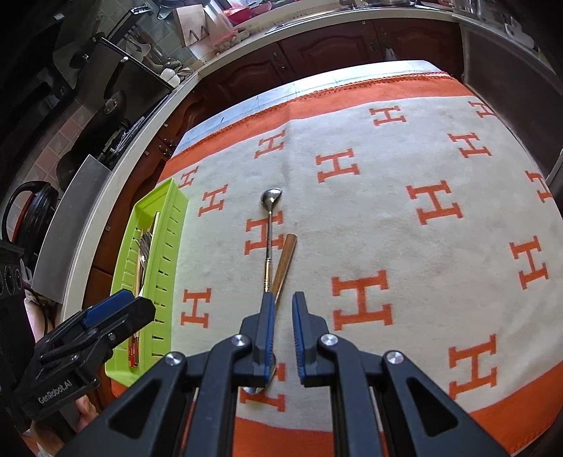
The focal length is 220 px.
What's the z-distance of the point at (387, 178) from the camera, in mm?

188 mm

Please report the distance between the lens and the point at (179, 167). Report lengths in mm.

398 mm

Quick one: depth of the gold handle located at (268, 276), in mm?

194 mm

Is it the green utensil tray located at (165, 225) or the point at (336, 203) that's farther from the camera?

The green utensil tray located at (165, 225)

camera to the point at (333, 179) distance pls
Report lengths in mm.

214 mm

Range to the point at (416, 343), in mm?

120 mm

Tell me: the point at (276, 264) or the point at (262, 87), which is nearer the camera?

The point at (276, 264)

